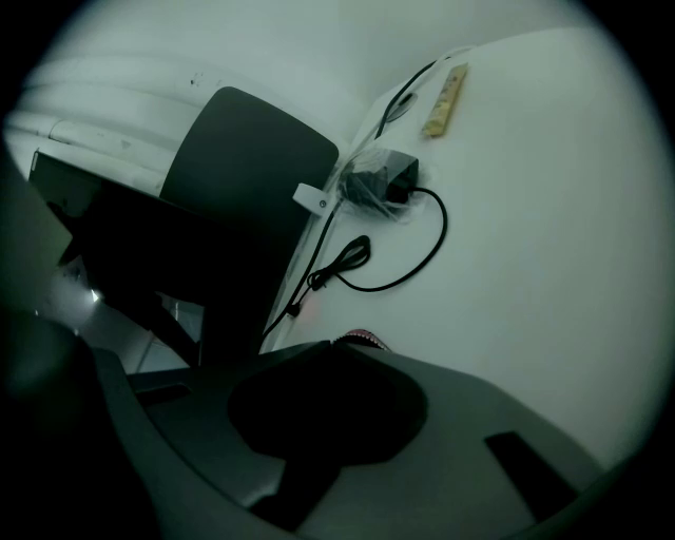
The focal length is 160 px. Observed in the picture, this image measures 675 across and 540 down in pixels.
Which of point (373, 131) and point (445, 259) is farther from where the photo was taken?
point (373, 131)

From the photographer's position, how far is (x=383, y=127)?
0.19 m

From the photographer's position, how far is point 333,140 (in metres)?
0.26

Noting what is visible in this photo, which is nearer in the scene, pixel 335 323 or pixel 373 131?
pixel 335 323

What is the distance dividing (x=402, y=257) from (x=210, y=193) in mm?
266

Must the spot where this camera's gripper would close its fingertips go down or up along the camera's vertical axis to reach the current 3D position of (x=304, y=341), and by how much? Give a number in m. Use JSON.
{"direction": "down", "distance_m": 0.044}

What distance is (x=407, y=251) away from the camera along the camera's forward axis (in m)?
0.11

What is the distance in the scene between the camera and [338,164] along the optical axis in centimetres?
26.9

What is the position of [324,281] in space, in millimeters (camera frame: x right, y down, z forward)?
(-14, 19, 193)

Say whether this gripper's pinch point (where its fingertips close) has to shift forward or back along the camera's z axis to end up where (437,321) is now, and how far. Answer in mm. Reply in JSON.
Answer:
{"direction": "back", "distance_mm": 26}

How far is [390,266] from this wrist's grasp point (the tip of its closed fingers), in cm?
7.5

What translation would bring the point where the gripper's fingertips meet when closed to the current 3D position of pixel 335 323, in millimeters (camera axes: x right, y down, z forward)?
(7, 5, 48)

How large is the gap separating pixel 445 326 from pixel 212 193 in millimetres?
303

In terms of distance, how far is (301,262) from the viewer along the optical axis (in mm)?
266

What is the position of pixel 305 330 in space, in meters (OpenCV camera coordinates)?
(-0.040, 0.085, 0.199)

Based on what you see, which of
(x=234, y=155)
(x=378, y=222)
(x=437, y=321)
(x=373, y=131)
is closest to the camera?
(x=437, y=321)

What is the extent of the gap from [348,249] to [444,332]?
0.12 meters

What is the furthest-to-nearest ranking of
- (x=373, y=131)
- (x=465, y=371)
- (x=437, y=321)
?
1. (x=373, y=131)
2. (x=437, y=321)
3. (x=465, y=371)

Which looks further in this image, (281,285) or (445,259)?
(281,285)

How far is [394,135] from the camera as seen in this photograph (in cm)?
16.7

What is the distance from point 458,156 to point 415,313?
12.5 centimetres

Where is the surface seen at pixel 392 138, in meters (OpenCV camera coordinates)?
(0.074, -0.165, 0.169)

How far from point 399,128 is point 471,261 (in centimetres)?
20.1

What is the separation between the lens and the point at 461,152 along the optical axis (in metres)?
0.09

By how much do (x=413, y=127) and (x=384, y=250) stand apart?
0.521 ft

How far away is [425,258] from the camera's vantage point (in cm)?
9.7

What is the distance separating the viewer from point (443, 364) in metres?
0.07
